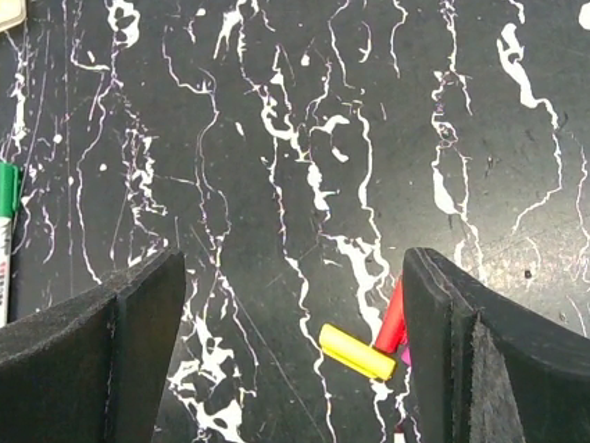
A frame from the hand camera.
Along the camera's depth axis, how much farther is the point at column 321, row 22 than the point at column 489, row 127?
approx. 4.8 cm

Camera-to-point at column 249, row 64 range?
approx. 35.2 cm

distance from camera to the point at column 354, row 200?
approx. 31.0 cm

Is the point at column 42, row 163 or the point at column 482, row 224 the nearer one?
the point at column 482, row 224

